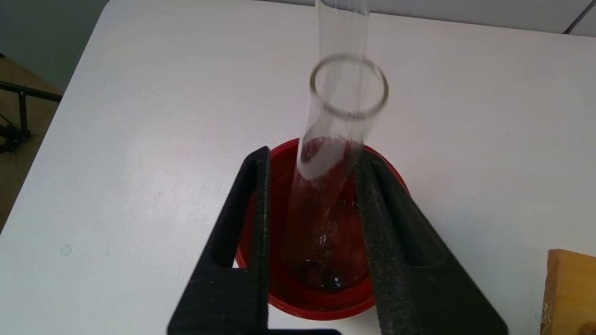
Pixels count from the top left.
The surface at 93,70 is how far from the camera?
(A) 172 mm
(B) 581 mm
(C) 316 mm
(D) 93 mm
(C) 316 mm
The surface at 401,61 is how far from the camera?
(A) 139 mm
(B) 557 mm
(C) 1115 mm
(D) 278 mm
(D) 278 mm
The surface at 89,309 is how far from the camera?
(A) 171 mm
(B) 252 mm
(B) 252 mm
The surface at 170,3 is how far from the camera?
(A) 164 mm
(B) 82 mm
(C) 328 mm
(C) 328 mm
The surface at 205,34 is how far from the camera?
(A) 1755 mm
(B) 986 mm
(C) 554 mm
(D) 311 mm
(D) 311 mm
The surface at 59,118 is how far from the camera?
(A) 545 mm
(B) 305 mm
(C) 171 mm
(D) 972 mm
(B) 305 mm
